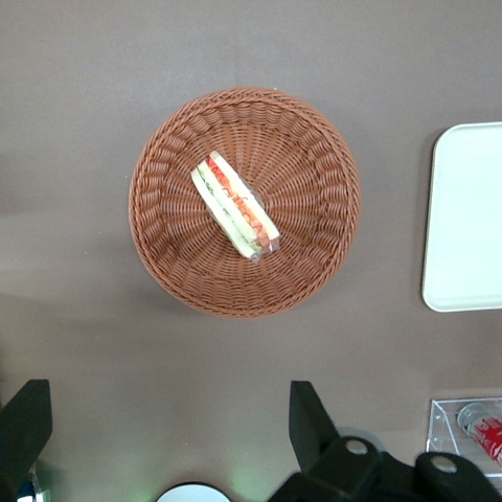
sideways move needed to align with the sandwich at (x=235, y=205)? right by 0.052 meters
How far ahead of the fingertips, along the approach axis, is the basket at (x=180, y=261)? 0.409 meters
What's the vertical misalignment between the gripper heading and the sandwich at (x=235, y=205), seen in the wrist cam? up by 0.059 meters
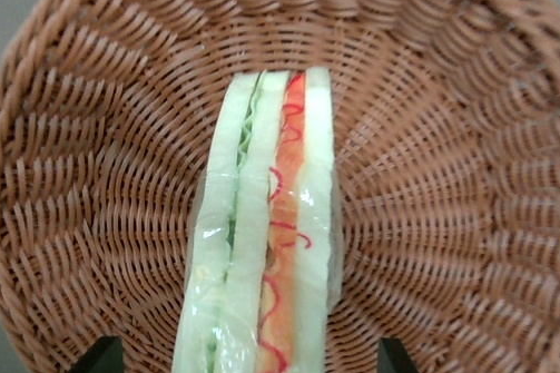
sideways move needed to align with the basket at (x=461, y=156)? right by 0.103 meters
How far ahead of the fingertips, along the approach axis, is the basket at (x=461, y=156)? 0.071 meters
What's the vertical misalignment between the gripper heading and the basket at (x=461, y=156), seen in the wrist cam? up by 0.067 meters
